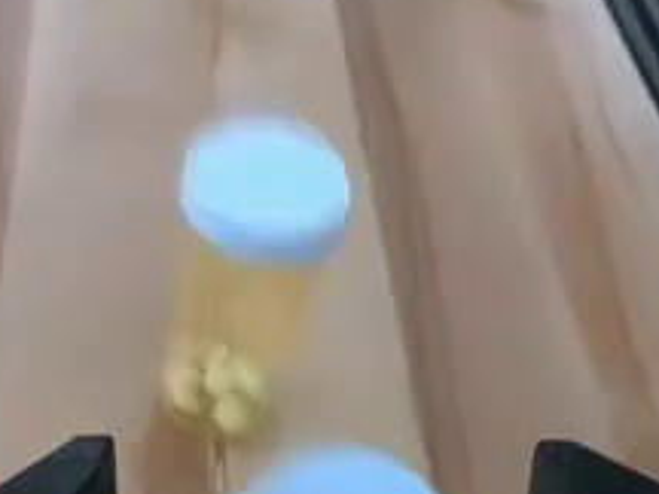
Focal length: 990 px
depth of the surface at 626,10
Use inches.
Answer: 13.4 inches
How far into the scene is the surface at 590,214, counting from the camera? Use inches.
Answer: 10.4 inches
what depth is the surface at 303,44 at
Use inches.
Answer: 11.4 inches
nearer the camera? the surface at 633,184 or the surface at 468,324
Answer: the surface at 468,324
